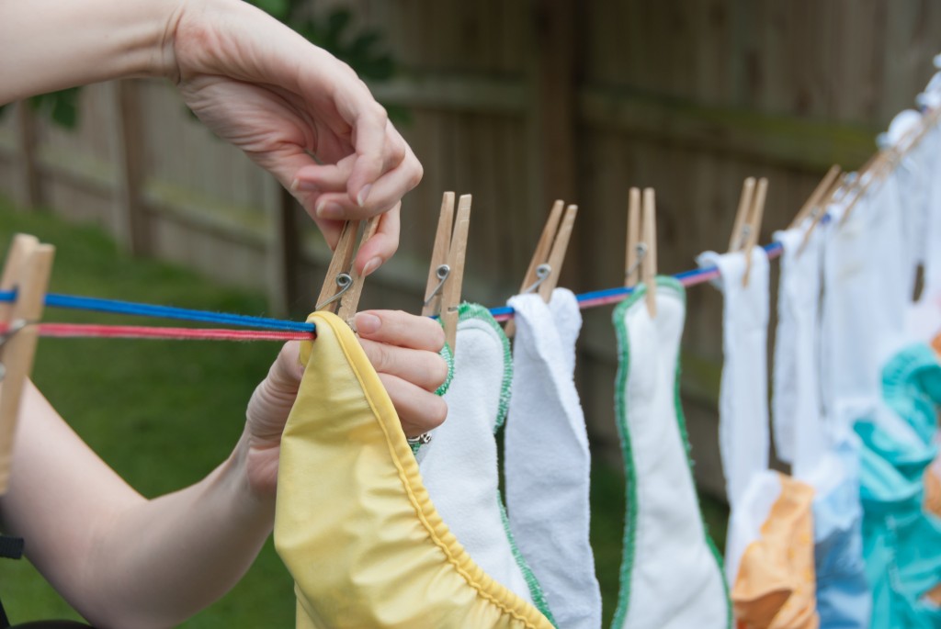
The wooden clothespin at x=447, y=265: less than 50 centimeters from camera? Nope.
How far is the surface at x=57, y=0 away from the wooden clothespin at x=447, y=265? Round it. About 24 centimeters.
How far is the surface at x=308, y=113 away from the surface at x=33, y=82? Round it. About 13 centimeters.
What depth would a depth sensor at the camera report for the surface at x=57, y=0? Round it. About 80 centimeters.
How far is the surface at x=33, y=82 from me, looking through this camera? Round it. About 81 centimeters.
